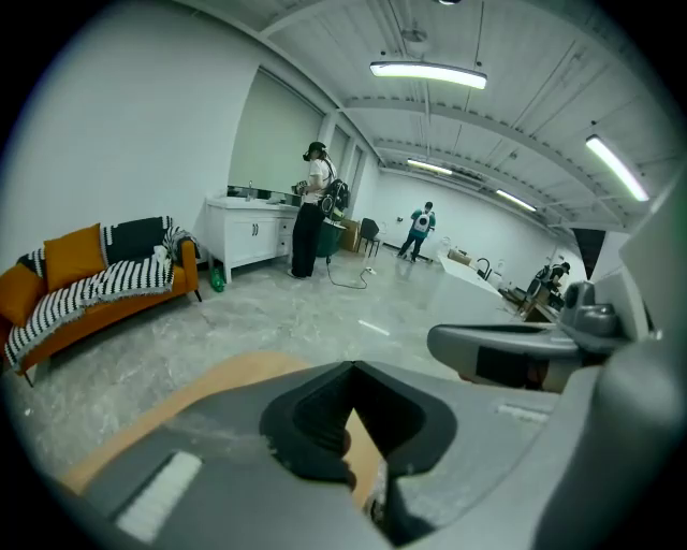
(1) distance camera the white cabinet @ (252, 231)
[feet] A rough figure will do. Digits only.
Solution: 5
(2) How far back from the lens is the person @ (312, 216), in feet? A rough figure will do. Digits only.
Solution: 5
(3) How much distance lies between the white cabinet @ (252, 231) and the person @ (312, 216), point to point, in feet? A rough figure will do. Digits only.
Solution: 2
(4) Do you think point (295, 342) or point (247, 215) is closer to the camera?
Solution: point (295, 342)
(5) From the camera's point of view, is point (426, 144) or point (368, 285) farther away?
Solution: point (426, 144)
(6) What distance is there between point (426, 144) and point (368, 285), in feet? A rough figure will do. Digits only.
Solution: 11
